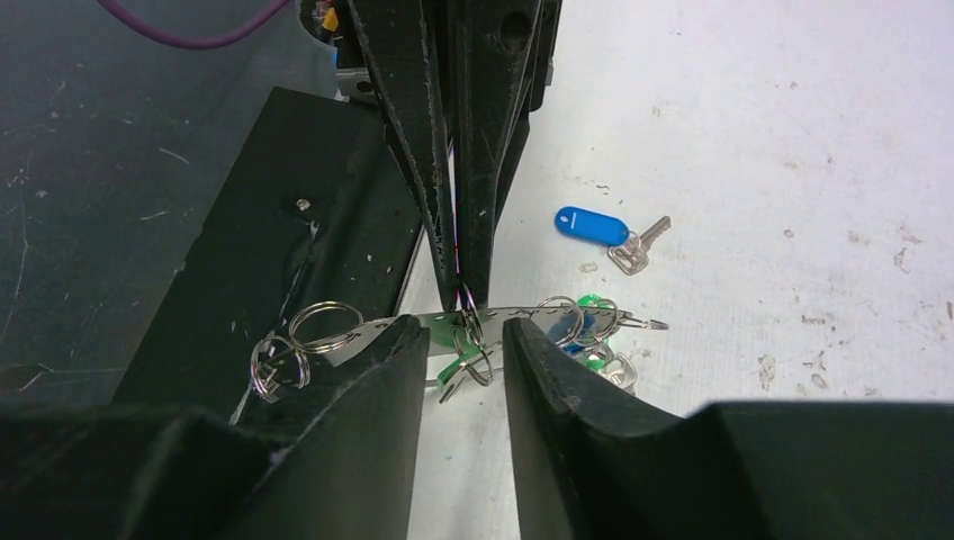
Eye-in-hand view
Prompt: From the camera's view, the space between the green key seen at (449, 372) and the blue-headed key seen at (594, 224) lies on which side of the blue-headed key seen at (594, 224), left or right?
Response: left

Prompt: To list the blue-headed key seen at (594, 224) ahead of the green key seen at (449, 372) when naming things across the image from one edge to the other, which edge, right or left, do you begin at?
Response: right

